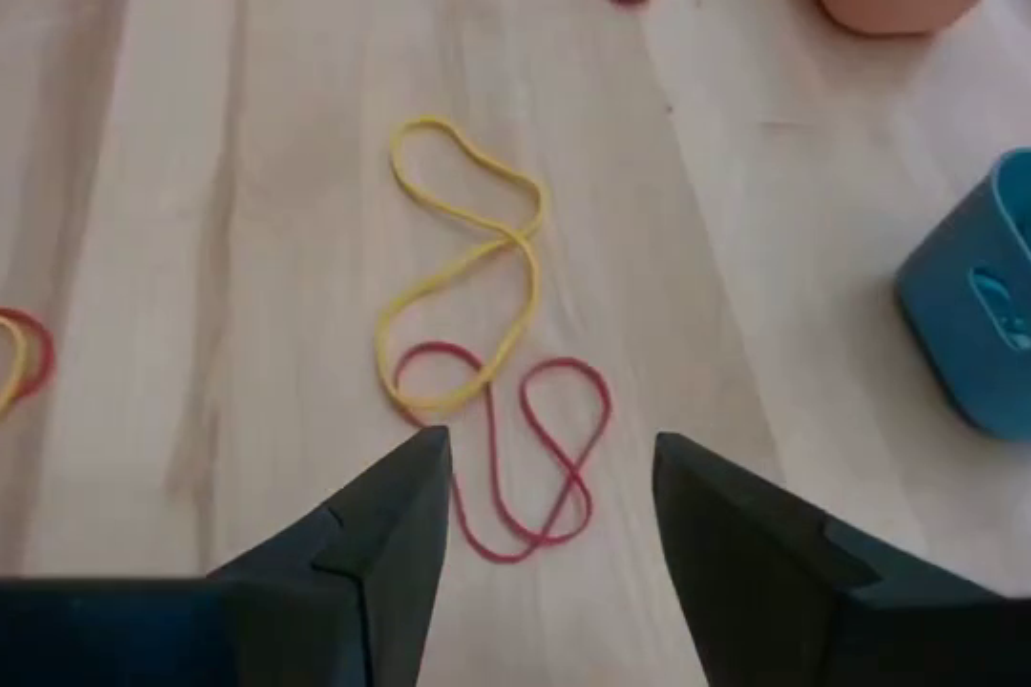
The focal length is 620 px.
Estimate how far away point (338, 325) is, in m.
0.212
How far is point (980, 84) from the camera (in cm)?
34.3
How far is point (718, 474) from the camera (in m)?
0.087
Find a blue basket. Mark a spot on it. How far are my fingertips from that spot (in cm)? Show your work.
Where the fingertips would meet: at (562, 451), depth ≈ 10.9 cm
Blue basket: at (995, 294), depth ≈ 21.4 cm
Ahead = object depth - fingertip depth = 21.4 - 10.9 = 10.5 cm
Right of the fingertips ≈ 16.1 cm
Down from the fingertips ≈ -3.6 cm
Distance = sqrt(ahead^2 + right^2 + down^2) = sqrt(10.5^2 + 16.1^2 + (-3.6)^2) = 19.6 cm
